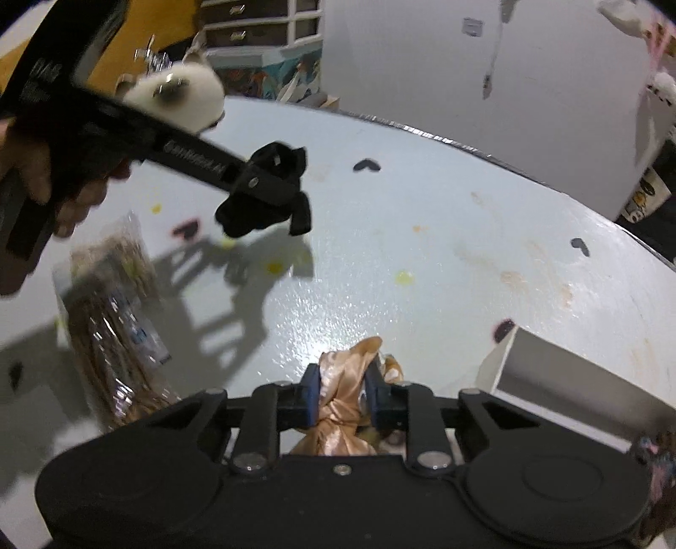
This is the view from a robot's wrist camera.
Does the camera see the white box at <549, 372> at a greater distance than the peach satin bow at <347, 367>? yep
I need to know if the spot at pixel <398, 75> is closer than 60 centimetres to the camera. nope
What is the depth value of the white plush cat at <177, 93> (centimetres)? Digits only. 30.4
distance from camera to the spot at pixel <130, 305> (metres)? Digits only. 0.185
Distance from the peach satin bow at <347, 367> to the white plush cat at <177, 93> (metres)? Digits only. 0.404
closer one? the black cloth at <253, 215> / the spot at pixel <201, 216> black cloth at <253, 215>
